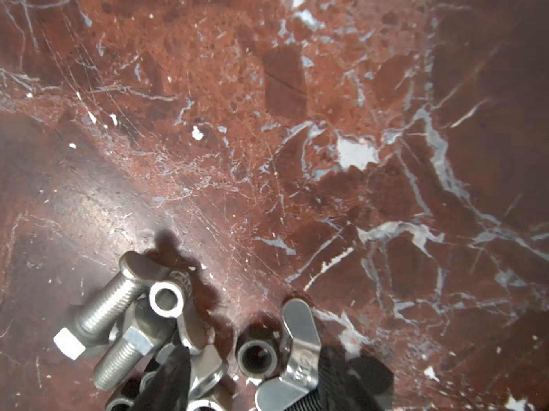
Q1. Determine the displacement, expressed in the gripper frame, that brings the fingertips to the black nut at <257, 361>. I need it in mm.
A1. Right by 2 millimetres, down by 41 millimetres, forward by 27 millimetres.

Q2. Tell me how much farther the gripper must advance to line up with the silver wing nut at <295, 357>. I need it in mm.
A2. 22 millimetres.

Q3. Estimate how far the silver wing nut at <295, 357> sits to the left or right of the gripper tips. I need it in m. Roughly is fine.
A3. Right by 0.02 metres.

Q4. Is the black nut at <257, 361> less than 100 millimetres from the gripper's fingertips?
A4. Yes.

